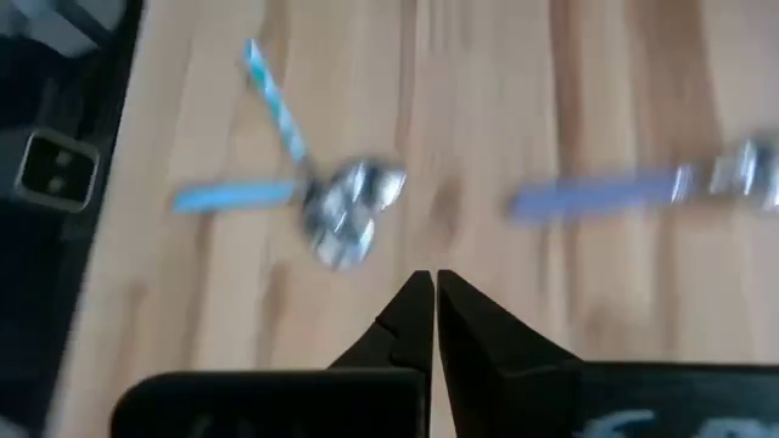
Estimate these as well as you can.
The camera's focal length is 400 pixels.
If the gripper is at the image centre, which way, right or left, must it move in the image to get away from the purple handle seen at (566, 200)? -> left
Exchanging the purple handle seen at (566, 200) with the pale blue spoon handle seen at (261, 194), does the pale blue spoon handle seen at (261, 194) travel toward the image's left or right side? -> right
